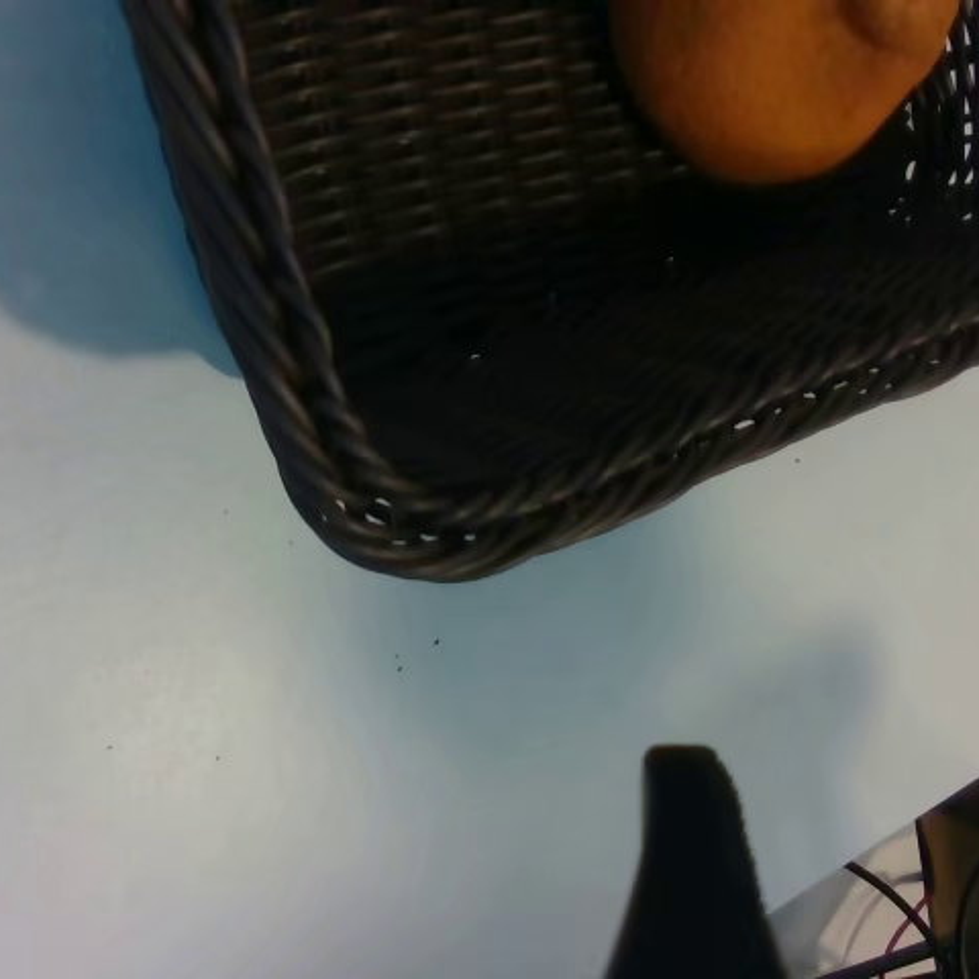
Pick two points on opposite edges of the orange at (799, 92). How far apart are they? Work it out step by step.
Actual size ≈ 5.9 cm
Edges: (633, 92), (910, 92)
Apparent size = 910 - 633 = 277 px
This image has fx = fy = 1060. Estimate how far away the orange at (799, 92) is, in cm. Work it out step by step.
Distance = focal length * actual size / apparent size = 1060 * 5.9 / 277 = 22.6 cm
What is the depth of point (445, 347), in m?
0.232
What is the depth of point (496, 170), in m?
0.230
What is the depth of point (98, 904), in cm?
22.0
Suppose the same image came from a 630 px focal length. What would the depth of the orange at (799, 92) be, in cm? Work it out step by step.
Distance = focal length * actual size / apparent size = 630 * 5.9 / 277 = 13.4 cm
